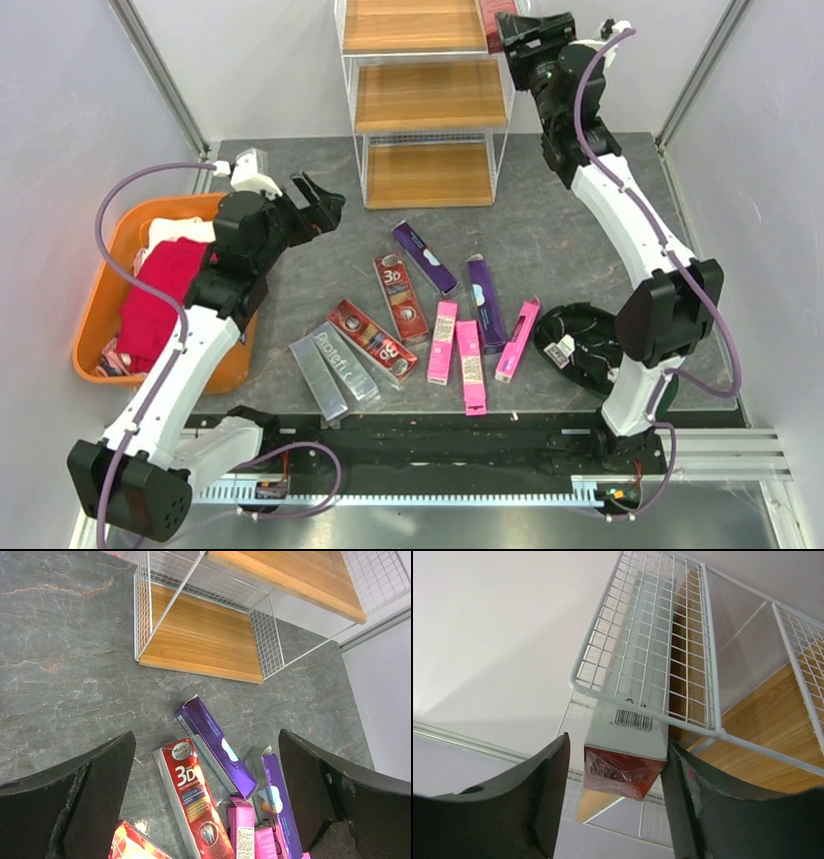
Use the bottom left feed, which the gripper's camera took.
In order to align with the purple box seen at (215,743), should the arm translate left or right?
Right
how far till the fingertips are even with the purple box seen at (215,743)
13.9 centimetres
